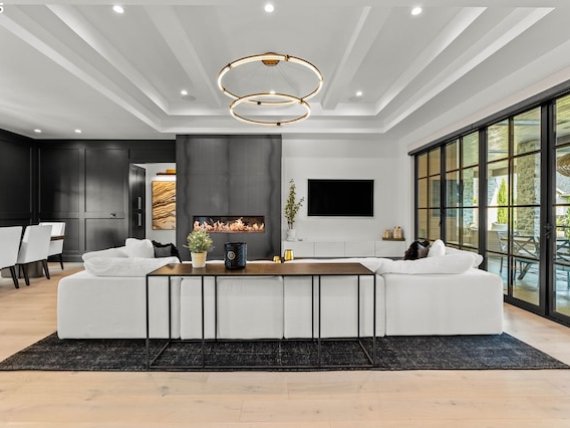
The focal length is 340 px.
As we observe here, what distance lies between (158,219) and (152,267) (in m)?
5.96

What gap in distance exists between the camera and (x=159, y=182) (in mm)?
8576

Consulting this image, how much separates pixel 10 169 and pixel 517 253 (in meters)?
8.68

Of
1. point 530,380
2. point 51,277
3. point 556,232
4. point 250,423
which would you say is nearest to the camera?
point 250,423

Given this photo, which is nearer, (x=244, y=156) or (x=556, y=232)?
(x=556, y=232)

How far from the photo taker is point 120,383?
7.43 feet

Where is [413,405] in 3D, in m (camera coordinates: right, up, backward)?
(0.76, -1.14, -2.04)

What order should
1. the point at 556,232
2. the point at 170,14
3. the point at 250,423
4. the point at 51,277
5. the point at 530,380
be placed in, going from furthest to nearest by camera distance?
1. the point at 51,277
2. the point at 556,232
3. the point at 170,14
4. the point at 530,380
5. the point at 250,423

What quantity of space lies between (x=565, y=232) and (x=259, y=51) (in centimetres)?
380

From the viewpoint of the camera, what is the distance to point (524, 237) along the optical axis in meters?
4.01

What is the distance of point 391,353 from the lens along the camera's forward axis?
2.73m

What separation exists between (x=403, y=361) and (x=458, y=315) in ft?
2.69

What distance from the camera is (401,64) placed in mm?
4427

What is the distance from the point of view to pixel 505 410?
1.99 meters

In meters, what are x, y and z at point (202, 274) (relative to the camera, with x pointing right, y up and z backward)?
(-0.60, -0.44, -2.46)

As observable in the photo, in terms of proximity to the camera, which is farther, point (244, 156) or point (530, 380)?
point (244, 156)

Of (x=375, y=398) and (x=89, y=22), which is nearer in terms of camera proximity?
(x=375, y=398)

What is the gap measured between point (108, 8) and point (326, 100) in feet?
11.2

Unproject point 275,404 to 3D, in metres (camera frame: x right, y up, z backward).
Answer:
(-0.06, -1.13, -2.03)

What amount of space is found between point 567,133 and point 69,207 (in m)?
8.55

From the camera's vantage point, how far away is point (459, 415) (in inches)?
76.6

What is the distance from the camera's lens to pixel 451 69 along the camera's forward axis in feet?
13.6

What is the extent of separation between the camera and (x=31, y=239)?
5.14 m
